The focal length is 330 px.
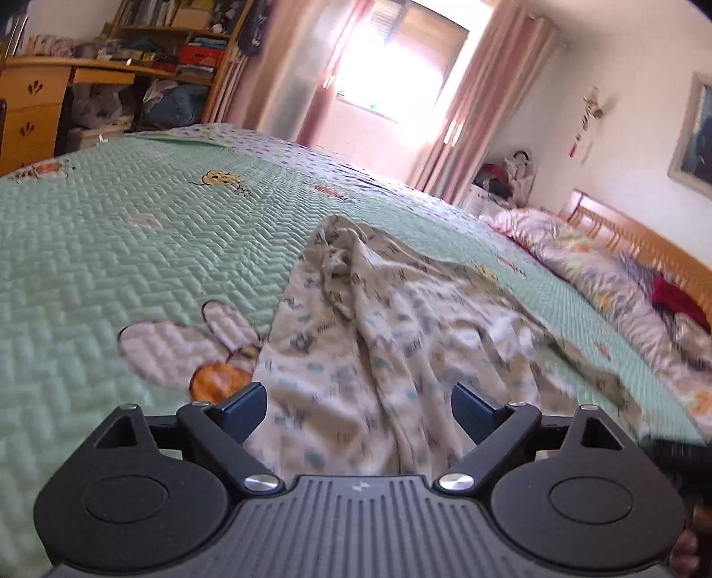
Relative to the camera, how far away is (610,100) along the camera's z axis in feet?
5.170

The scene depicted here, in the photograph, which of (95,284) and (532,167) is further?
(532,167)

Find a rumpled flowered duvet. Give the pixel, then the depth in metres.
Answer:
(601, 276), 1.069 metres

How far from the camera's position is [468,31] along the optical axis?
2367mm

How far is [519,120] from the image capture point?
228.8cm

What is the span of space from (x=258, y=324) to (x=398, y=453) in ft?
0.459

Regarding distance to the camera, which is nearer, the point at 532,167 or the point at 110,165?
the point at 110,165

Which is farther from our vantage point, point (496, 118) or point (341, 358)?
point (496, 118)

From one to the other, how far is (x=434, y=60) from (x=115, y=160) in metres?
3.210

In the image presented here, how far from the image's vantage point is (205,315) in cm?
22.8

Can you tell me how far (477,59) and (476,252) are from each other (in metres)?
2.190

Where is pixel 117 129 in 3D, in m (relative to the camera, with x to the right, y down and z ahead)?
(-1.410, -1.040, 1.341)

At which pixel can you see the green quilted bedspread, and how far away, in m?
(134, 240), 0.264 m

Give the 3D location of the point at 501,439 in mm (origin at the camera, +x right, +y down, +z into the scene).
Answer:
(36, 34, 75)

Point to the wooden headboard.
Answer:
[645, 245]

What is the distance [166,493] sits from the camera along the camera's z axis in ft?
0.163

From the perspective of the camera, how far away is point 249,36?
147.0 centimetres

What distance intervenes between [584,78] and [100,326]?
3218 mm

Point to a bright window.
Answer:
(401, 67)

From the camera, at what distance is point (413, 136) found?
7.802ft

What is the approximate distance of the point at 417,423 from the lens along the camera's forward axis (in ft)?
0.696
